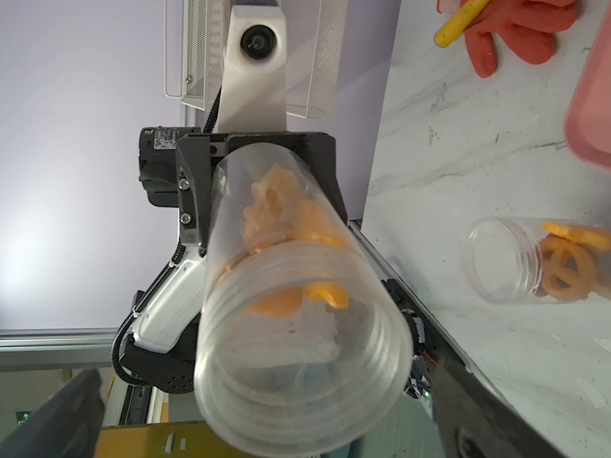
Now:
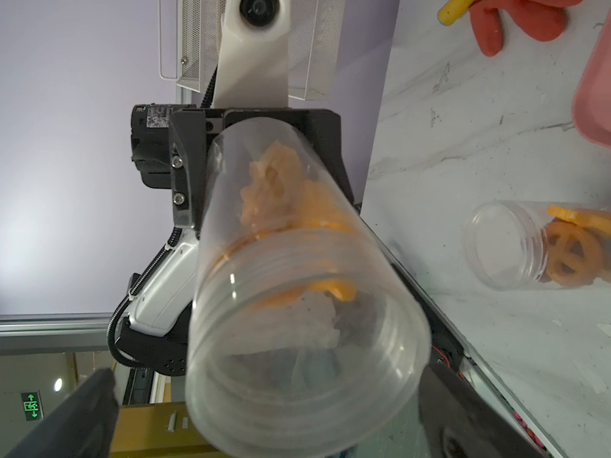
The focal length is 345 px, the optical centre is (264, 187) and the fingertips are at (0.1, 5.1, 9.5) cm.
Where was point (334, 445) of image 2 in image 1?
[329, 442]
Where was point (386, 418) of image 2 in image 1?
[378, 417]
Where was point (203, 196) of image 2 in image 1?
[209, 217]
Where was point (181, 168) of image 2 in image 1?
[187, 190]
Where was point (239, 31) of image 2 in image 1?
[240, 64]
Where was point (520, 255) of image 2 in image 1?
[516, 269]
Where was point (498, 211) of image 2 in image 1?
[494, 227]
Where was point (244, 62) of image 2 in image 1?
[245, 91]
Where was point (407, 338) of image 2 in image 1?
[393, 339]
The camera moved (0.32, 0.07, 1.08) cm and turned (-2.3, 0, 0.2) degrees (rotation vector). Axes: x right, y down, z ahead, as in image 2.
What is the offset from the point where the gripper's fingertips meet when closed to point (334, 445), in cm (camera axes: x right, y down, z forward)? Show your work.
Match in image 1: (329, 442)
Lens distortion: small
Without the rotation = (329, 442) rotated by (2.3, 0, -0.2) degrees = (328, 421)
Shift in y = 421 - 445 = -24 px
Pixels from centre = 421 - 187 = 234 px
Depth = (focal length * move down - pixels from centre * move ahead) / shift = (345 * 0.07 - 234 * 1.08) / (-24) = (24.15 - 252.72) / (-24) = -228.57 / (-24) = 9.5 cm
Right of the camera: about 1.9 cm
Down from the camera: about 6.7 cm
Offset = (right, down, depth) - fingertips = (1.9, 6.7, 9.5) - (0.1, 5.1, 9.5) = (1.8, 1.6, 0.0) cm
Would closing now pinch that exact spot? maybe
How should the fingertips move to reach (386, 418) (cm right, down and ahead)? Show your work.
Match in image 1: (378, 417)
Lens distortion: small, but non-square pixels can throw off triangulation
Depth: about 8.9 cm
Right of the camera: about 3.1 cm
Down from the camera: about 5.6 cm
Offset = (right, down, depth) - fingertips = (3.1, 5.6, 8.9) - (0.1, 5.1, 9.5) = (3.0, 0.5, -0.6) cm
Would closing now pinch that exact spot? maybe
